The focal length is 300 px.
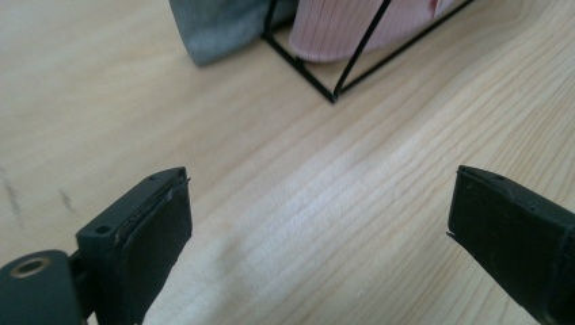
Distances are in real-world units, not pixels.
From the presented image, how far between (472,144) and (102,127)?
0.661 feet

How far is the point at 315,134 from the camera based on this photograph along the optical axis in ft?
0.52

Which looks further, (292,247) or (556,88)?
(556,88)

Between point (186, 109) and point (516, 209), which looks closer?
point (516, 209)

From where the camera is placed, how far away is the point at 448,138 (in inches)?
6.21

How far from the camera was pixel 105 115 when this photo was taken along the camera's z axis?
0.17 meters

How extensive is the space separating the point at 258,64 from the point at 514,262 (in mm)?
155

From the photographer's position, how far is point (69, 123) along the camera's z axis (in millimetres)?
163

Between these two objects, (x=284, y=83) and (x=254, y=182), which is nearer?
(x=254, y=182)

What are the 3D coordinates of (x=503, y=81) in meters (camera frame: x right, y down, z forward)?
(0.128, -0.048, 0.173)

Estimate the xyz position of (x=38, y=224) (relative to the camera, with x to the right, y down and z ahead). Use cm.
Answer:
(-12.0, 3.0, 14.0)

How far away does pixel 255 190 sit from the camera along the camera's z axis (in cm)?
14.7

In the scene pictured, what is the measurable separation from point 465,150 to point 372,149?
0.162 feet

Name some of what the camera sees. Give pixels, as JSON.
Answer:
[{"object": "black wire stand", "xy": [319, 75]}]

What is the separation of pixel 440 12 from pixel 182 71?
165 millimetres

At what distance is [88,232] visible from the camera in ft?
0.19

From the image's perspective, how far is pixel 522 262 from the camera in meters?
0.07

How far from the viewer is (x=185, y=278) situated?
0.428ft
